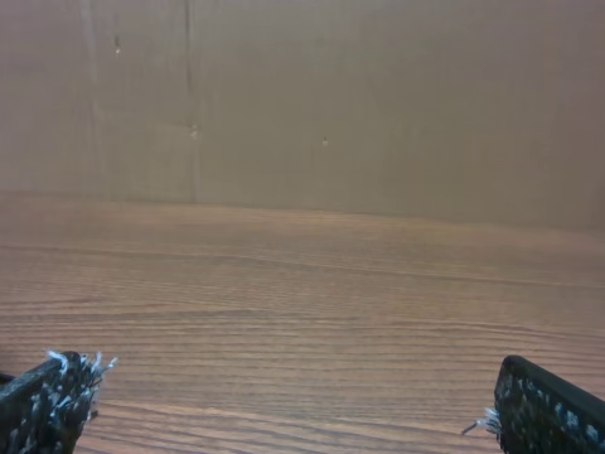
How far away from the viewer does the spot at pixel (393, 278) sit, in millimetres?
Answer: 473
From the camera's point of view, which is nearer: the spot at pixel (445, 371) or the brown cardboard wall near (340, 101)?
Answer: spot at pixel (445, 371)
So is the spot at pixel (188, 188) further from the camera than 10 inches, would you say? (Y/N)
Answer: Y
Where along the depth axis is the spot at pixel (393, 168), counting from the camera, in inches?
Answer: 23.9
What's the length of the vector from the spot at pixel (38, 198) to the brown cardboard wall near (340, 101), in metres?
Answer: 0.487
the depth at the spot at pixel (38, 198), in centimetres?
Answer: 62.9
